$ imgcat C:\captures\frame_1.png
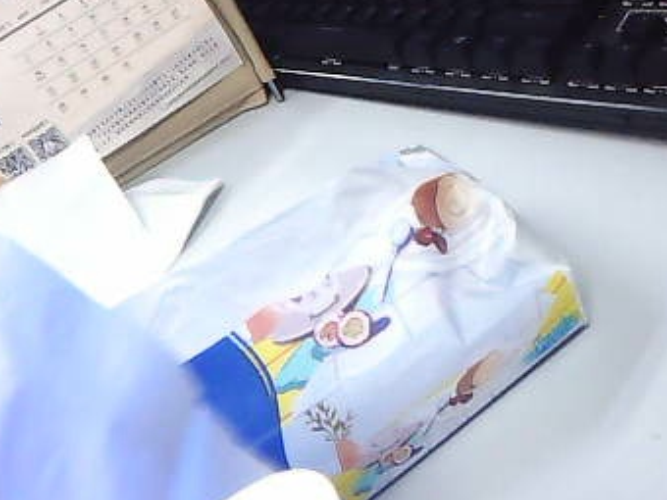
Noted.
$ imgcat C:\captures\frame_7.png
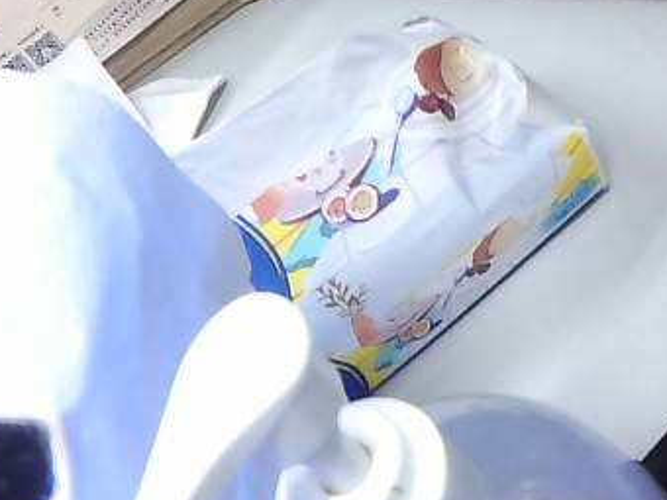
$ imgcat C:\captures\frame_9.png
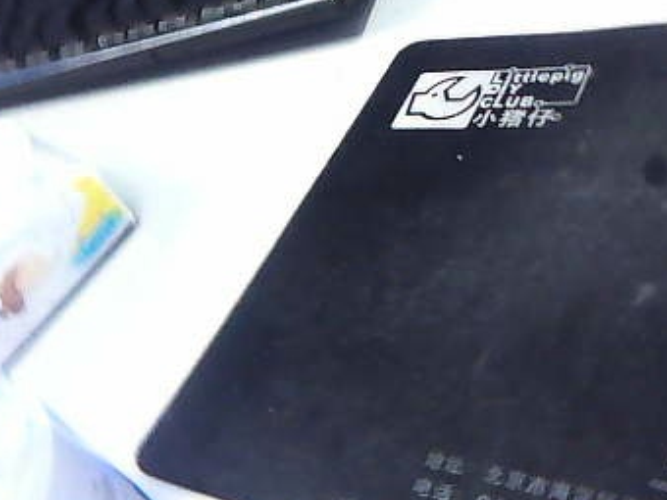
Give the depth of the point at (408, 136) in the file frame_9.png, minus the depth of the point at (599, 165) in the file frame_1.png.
-2.5 inches

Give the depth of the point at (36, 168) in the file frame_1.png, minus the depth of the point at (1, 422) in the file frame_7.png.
15.6 inches

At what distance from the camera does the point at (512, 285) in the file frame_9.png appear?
10.2 inches

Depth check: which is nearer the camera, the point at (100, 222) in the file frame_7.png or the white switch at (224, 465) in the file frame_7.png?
the white switch at (224, 465) in the file frame_7.png

